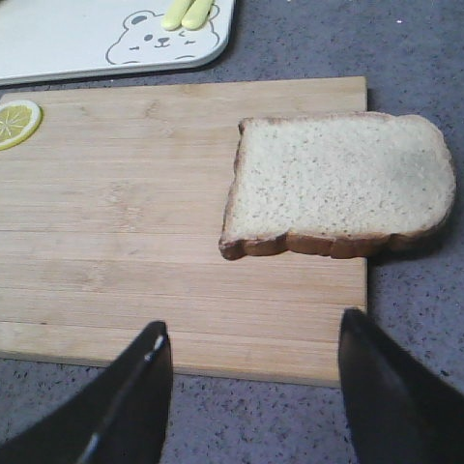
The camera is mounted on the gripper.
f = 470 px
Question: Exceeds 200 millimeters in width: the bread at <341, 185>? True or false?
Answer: False.

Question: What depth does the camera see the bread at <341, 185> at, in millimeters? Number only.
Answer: 290

